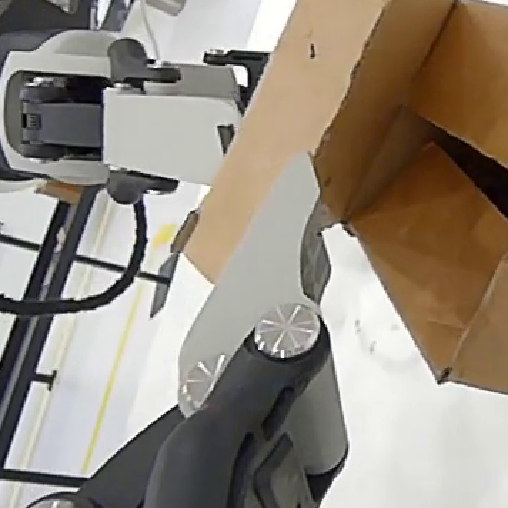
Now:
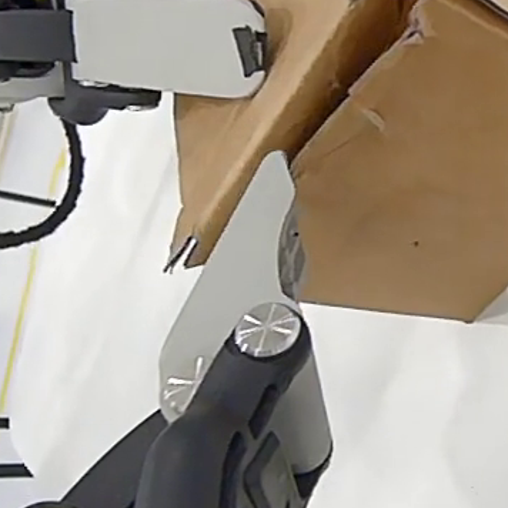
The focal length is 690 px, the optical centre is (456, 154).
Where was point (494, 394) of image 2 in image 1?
out of view
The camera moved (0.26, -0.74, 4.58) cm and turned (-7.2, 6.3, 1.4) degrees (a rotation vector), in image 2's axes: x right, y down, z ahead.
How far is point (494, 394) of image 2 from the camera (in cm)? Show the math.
In image 1: out of view, so can't triangulate
Depth by eye: about 18.0 cm
